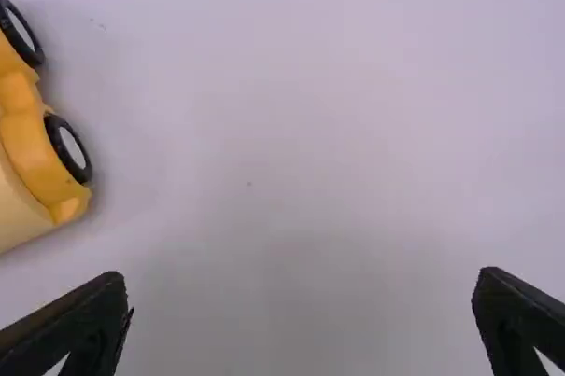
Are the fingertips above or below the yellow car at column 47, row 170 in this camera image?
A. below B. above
A. below
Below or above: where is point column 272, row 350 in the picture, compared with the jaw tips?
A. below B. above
A. below
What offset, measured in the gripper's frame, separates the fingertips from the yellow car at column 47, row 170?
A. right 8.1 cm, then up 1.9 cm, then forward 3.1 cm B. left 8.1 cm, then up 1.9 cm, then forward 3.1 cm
B. left 8.1 cm, then up 1.9 cm, then forward 3.1 cm
